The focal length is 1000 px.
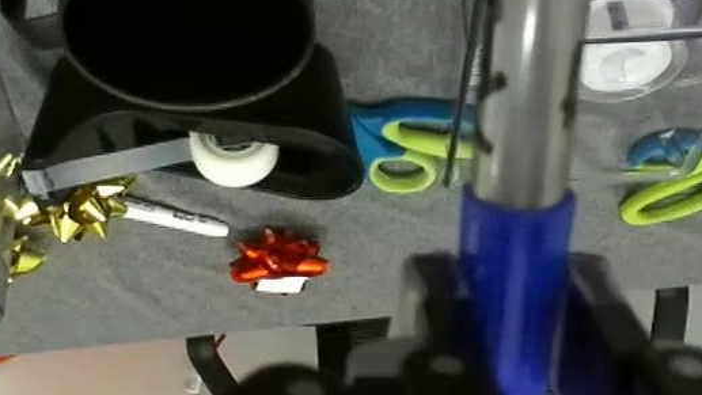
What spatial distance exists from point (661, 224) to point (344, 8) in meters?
0.324

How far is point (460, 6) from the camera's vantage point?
1.550 ft

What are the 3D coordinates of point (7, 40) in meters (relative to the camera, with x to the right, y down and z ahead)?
(-0.164, -0.075, 0.474)

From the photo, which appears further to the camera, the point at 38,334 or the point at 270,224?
the point at 38,334

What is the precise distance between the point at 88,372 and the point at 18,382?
0.566 ft

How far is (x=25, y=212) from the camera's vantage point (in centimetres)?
56.1

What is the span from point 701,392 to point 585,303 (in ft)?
0.101

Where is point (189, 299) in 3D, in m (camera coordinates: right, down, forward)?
(-0.122, 0.077, 0.748)

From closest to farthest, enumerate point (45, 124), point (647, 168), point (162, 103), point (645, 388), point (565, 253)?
point (645, 388), point (565, 253), point (162, 103), point (45, 124), point (647, 168)

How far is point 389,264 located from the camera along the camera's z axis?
0.711m

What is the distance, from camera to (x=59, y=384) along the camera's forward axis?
96.74 inches

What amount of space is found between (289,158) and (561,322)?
0.332m

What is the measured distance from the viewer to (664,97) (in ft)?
1.794

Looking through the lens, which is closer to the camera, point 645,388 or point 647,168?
point 645,388

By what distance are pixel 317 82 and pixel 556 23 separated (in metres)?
0.334

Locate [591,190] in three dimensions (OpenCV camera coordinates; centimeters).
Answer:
(15.3, -0.4, 63.5)

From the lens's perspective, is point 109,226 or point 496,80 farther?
point 109,226

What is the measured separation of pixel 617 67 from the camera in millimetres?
511

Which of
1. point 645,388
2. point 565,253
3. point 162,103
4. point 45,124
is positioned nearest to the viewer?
point 645,388

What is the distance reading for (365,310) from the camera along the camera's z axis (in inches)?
30.77

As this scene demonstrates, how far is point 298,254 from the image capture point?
2.129 ft

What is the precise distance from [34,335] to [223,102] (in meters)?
0.517

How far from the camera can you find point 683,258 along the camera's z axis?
2.411 ft
